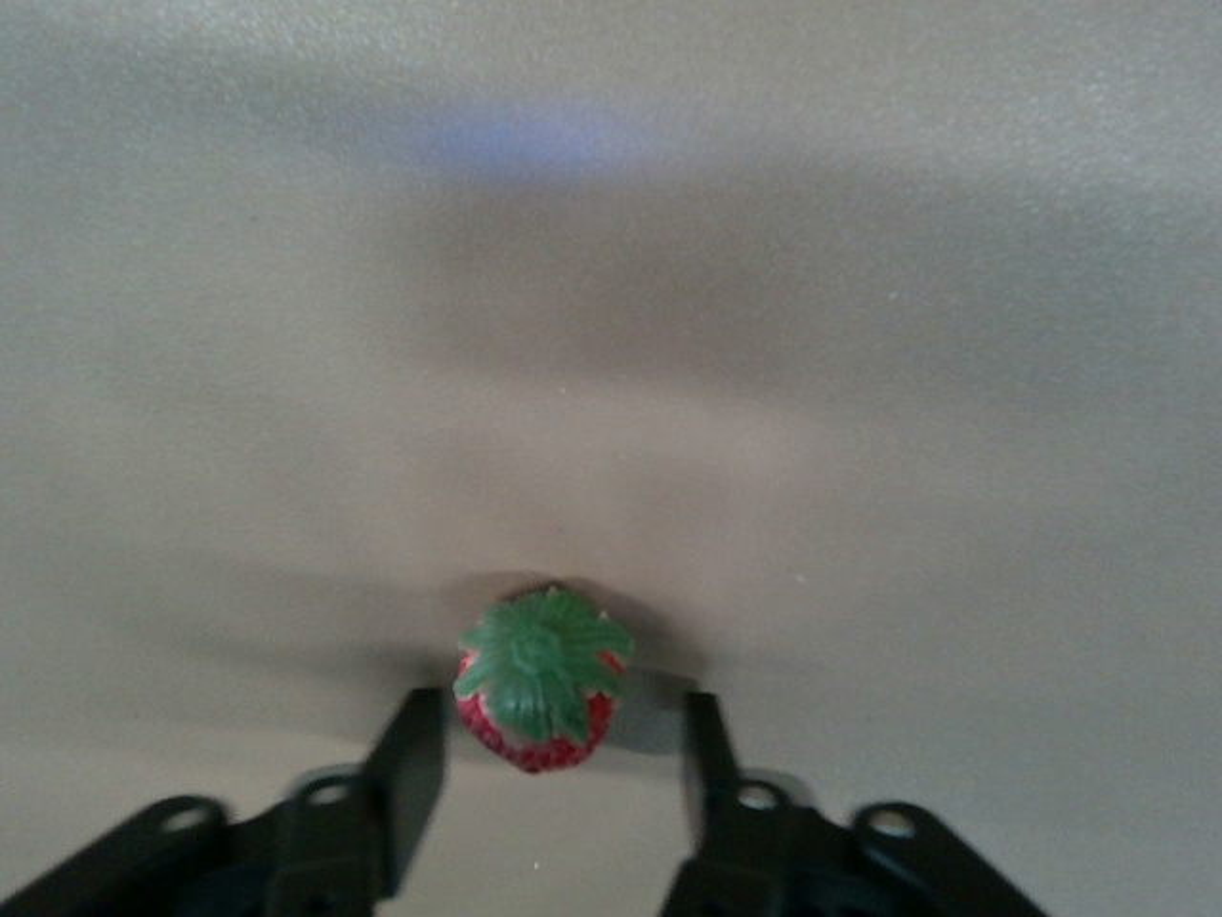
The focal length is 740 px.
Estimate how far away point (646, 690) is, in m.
0.156
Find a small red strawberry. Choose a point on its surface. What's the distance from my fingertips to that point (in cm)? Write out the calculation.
Where the fingertips would meet: pixel (567, 730), depth ≈ 16.4 cm
Small red strawberry: pixel (537, 688), depth ≈ 12.3 cm
Forward = object depth - fingertip depth = 12.3 - 16.4 = -4.1 cm
Right of the fingertips ≈ -0.2 cm
Down from the fingertips ≈ -2.2 cm
Total distance = √(forward² + right² + down²) = √((-4.1)² + (-0.2)² + (-2.2)²) = 4.7 cm
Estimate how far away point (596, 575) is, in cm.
14.5
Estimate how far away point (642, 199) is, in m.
0.118
